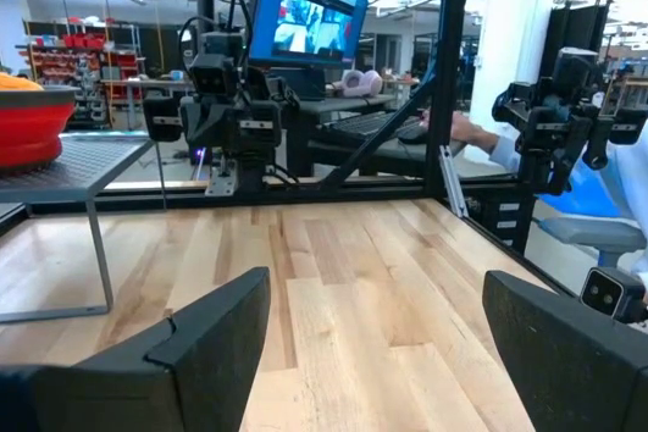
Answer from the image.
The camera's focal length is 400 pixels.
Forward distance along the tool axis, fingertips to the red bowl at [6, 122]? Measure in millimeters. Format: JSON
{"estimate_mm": 266}
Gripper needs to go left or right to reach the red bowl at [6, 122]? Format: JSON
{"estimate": "left"}
